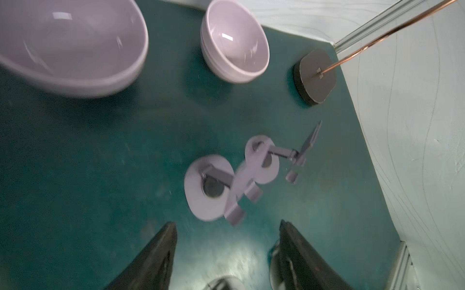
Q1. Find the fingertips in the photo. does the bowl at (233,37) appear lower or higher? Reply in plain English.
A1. The bowl at (233,37) is higher in the photo.

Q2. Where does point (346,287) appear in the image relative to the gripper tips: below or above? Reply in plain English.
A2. Point (346,287) appears below the gripper tips in the image.

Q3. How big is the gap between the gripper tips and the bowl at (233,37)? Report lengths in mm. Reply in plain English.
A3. Right now, the bowl at (233,37) is 299 mm from the gripper tips.

